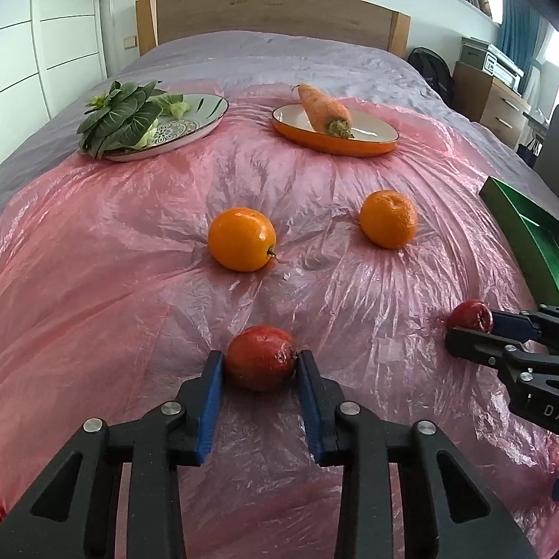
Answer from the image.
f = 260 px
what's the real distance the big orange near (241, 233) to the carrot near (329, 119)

20.7 centimetres.

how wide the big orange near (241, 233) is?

4.0 centimetres.

